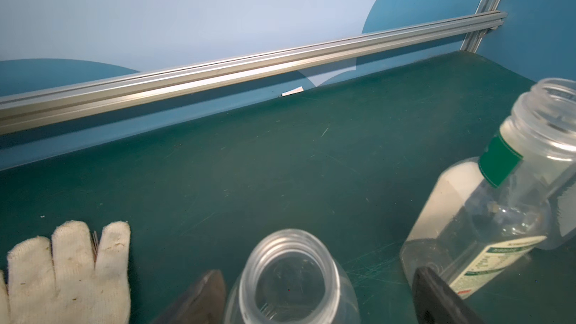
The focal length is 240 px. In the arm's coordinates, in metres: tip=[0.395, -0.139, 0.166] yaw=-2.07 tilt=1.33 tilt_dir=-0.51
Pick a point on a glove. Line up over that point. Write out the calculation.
Glove: at (65, 291)
Where the gripper would land: (319, 273)
Offset right in the picture ≈ -0.216 m
Offset up in the picture ≈ 0.035 m (measured parallel to the ground, though from here the point appears below the landing spot)
Picture right, in the arm's axes = (cos(yaw), sin(yaw)) = (cos(-2.07), sin(-2.07)) = (-0.479, -0.878)
Picture up, in the arm's axes = (-sin(yaw), cos(yaw)) = (0.878, -0.479)
Move = offset right × picture right + offset up × picture up = -0.216 × (-0.479, -0.878) + 0.035 × (0.878, -0.479) = (0.134, 0.173) m
New position = tip + move = (0.395, -0.139) + (0.134, 0.173) = (0.529, 0.034) m
Length of the move = √(0.134² + 0.173²) = 0.219 m
Already lined up (within 0.02 m)? 0.219 ≥ 0.02, so no
